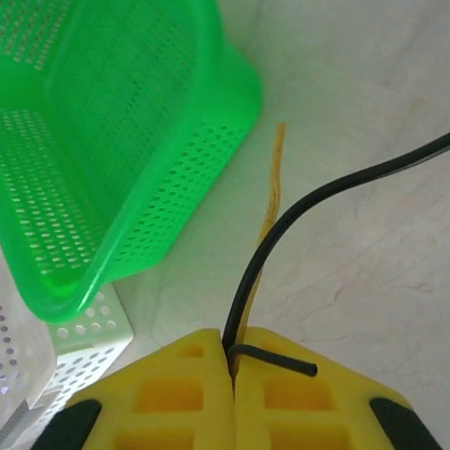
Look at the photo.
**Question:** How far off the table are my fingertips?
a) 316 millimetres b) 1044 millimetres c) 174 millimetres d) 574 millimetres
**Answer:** c

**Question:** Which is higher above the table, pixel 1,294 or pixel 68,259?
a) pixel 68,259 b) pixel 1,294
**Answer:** a

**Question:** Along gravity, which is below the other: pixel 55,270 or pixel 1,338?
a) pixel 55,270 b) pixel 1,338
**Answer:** b

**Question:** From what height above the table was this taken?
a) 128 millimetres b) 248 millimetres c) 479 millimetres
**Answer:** b

